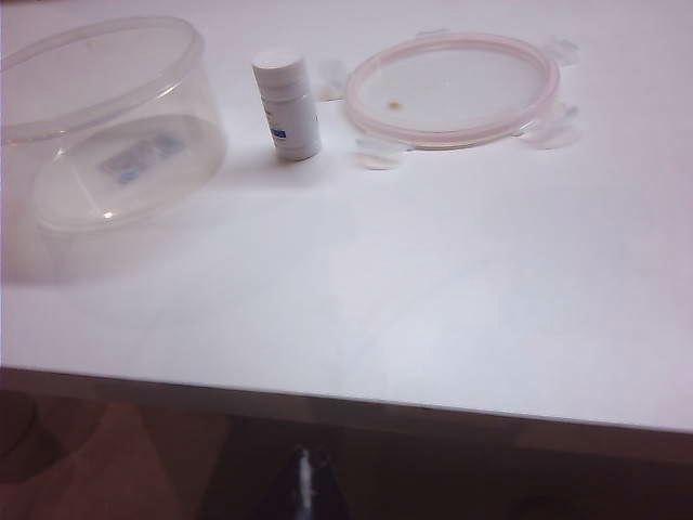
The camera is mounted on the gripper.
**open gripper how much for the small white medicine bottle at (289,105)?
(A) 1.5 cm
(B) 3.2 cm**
B

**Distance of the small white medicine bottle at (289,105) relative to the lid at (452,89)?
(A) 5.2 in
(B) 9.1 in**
A

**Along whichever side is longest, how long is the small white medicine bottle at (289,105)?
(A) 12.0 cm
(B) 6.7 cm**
B

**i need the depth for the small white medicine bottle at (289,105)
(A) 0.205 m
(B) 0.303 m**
B

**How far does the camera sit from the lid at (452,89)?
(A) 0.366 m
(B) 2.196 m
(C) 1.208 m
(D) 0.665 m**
A

